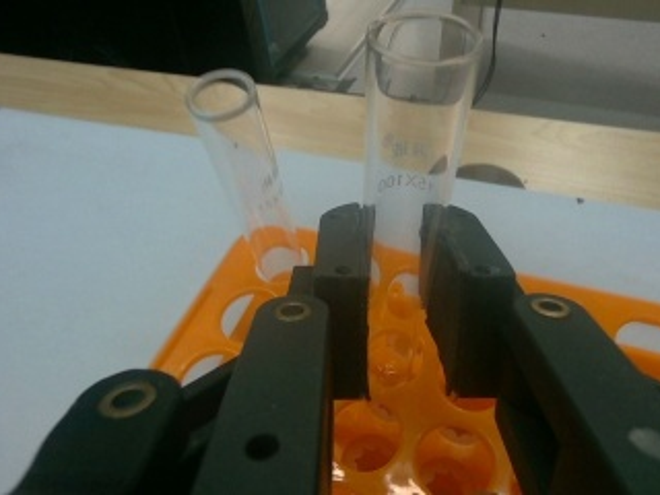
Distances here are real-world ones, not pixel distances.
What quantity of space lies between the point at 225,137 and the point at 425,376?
75mm

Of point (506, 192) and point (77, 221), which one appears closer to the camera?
point (506, 192)

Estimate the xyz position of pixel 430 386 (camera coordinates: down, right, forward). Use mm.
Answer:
(36, 26, 114)

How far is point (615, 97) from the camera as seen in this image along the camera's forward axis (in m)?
1.42

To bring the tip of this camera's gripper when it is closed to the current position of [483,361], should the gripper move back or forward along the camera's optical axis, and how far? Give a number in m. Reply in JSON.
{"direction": "back", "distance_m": 0.032}

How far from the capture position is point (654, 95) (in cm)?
140.4

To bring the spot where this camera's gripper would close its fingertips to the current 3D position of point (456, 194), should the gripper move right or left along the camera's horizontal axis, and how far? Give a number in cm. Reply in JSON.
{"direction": "right", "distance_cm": 5.0}

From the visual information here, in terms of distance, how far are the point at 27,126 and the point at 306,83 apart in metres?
1.45

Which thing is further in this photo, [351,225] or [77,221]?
[77,221]

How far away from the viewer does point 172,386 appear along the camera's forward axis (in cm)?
6.3

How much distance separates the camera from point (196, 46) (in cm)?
135.4

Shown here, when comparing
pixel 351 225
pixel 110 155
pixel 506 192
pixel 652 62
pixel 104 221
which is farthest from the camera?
pixel 652 62

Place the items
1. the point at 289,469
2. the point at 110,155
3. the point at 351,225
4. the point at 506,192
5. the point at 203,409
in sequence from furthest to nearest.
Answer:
1. the point at 110,155
2. the point at 506,192
3. the point at 351,225
4. the point at 203,409
5. the point at 289,469

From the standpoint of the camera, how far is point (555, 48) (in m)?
1.68

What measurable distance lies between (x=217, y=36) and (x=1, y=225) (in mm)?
1270

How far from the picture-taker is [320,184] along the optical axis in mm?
250

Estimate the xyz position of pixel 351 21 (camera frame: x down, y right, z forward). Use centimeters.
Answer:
(-102.7, 10.2, 202.9)

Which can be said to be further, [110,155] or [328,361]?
[110,155]

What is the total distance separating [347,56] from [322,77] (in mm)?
188

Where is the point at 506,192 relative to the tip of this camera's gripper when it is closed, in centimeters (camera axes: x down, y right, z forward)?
(-3.5, 7.6, 11.9)

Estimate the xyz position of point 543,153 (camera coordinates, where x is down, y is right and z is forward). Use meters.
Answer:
(-0.060, 0.137, 0.278)

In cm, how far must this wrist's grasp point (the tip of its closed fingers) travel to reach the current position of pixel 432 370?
2.7

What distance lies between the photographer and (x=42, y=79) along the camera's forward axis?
0.42m

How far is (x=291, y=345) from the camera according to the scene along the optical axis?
0.07 m

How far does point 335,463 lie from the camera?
0.11 meters

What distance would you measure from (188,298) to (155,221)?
0.06m

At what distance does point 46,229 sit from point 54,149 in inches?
3.09
